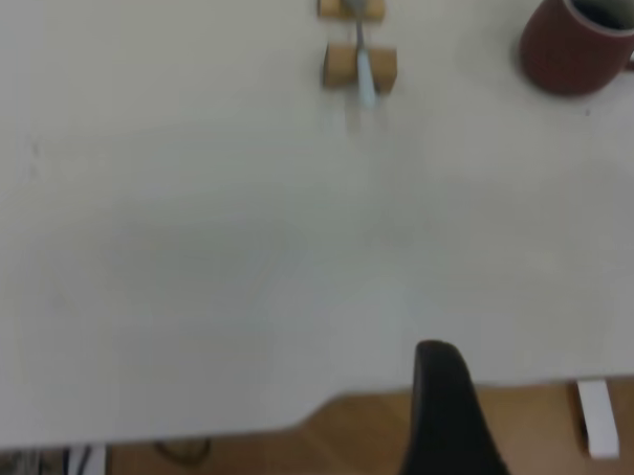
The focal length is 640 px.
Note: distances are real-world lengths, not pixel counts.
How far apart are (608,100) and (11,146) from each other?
515 millimetres

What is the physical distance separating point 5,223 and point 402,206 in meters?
0.302

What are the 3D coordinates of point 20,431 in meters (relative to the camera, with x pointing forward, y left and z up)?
(0.420, 0.192, -0.126)

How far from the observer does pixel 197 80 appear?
0.551m

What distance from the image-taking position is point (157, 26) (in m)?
0.569

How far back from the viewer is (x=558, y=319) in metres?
0.497

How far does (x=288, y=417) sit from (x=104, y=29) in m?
0.365

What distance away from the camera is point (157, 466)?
47.29 inches

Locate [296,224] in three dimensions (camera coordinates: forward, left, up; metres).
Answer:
(0.504, 0.017, 0.010)

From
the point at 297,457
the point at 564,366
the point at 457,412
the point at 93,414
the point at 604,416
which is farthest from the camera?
the point at 604,416

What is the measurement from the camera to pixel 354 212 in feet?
1.690

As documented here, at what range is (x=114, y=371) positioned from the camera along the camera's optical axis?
0.442 metres

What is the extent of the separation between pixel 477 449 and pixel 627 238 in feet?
1.663

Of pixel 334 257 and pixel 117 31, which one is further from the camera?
pixel 117 31

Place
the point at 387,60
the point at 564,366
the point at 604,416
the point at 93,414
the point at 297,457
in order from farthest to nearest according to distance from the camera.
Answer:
the point at 604,416 → the point at 297,457 → the point at 387,60 → the point at 564,366 → the point at 93,414

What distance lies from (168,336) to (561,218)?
12.98 inches

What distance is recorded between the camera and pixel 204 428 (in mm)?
435

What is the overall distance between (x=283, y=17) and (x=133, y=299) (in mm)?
295

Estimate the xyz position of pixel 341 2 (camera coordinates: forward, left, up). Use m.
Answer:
(0.589, -0.022, 0.215)

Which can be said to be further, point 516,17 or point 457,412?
point 516,17

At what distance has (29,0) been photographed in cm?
56.5

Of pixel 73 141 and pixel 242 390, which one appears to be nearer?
pixel 242 390

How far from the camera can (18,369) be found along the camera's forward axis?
43.5 cm
